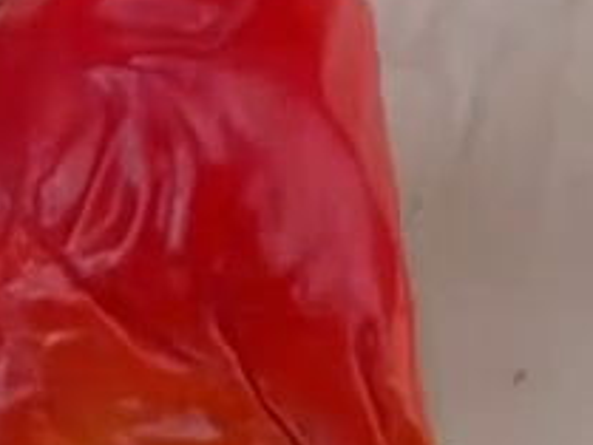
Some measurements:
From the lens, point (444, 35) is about 0.131 metres away.
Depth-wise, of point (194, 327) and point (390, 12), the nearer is point (194, 327).
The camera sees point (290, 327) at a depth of 0.080 metres.
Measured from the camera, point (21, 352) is 0.078 metres away.
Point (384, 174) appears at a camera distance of 0.087 metres.
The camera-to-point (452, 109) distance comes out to 0.134 metres.
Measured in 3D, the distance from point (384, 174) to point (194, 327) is 0.023 metres.
